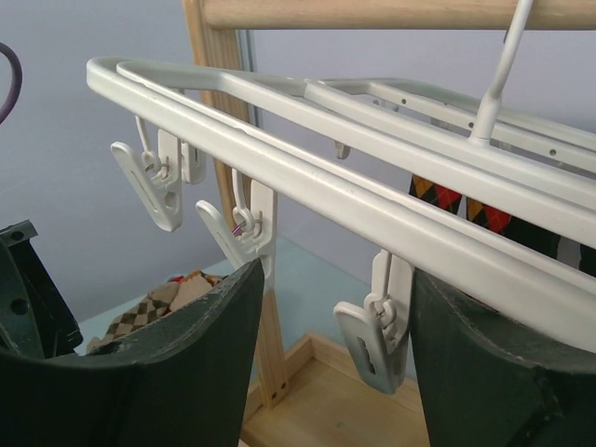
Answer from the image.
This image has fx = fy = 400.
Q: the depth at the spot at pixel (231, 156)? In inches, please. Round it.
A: 6 in
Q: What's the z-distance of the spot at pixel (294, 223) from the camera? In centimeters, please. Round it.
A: 108 cm
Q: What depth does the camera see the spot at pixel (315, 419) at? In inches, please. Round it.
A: 24 in
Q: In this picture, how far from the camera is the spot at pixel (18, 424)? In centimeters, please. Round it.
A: 4 cm
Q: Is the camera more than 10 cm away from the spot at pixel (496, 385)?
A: no
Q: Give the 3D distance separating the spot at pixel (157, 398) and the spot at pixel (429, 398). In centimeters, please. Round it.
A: 8 cm
